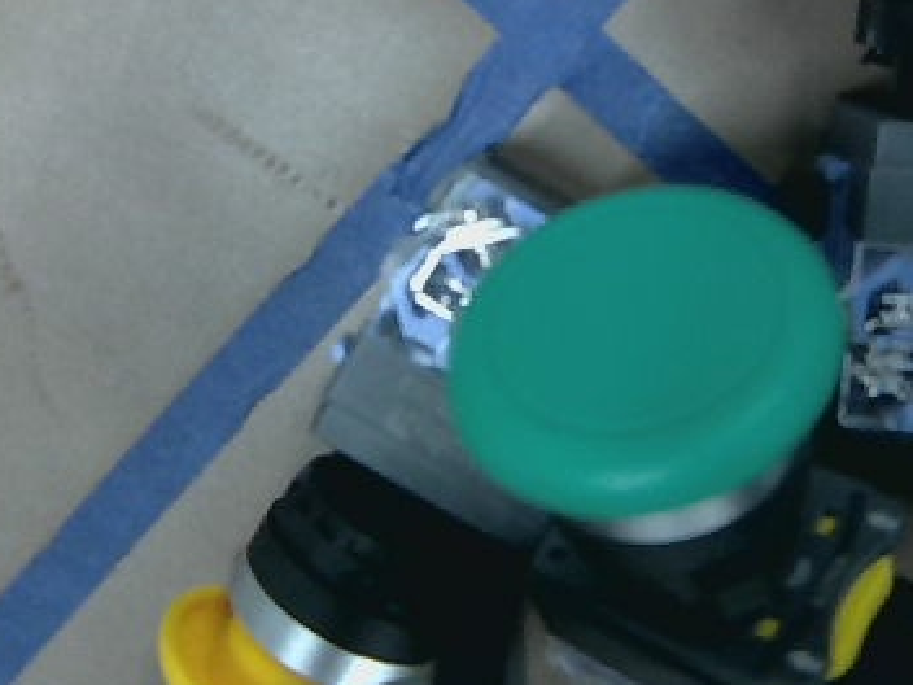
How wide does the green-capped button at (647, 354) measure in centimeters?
About 3.7 cm across.
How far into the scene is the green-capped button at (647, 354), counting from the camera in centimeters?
Roughly 11.0 cm.
